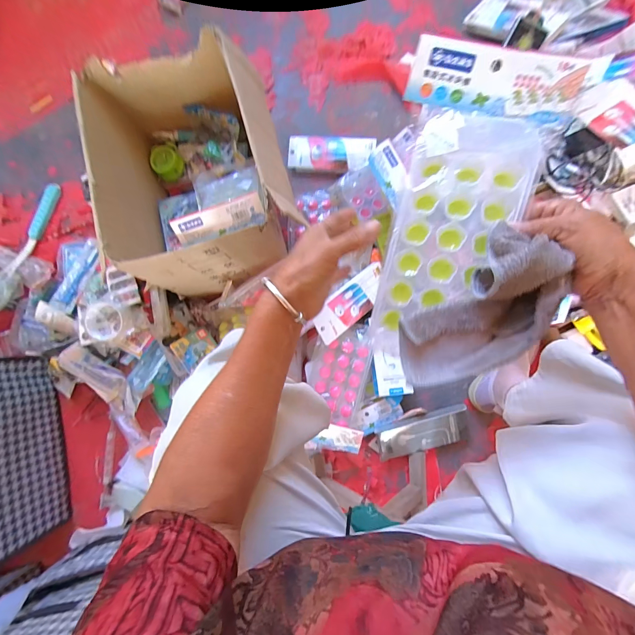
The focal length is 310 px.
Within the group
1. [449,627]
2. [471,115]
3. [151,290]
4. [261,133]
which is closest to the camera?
[449,627]

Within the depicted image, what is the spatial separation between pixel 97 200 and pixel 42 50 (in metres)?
0.79

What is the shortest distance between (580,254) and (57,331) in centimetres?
98.4

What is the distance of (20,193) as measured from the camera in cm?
84.2

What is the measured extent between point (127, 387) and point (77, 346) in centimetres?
14.2

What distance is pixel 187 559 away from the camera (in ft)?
0.68

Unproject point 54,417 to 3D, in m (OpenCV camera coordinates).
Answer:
(-0.642, 0.244, 0.769)

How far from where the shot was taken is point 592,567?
10.79 inches

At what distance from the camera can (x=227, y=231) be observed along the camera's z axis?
1.691ft

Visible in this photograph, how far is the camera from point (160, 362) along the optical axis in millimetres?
734

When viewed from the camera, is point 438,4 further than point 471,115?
Yes

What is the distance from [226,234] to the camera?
0.52 meters

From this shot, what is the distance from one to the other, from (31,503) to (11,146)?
921 millimetres

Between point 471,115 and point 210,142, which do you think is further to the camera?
point 210,142

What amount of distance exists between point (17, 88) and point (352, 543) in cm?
136.1

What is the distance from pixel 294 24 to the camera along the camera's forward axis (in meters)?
0.81

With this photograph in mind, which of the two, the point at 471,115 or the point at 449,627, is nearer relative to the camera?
the point at 449,627

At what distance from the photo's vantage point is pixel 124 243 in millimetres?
557

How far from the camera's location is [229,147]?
709 mm

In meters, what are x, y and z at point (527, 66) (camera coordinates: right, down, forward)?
(0.193, -0.230, 0.288)

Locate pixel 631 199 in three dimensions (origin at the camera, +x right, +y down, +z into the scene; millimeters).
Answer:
(549, -206, 549)

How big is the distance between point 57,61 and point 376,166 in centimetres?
97.8

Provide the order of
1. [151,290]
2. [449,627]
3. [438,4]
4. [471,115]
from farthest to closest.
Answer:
[438,4]
[151,290]
[471,115]
[449,627]
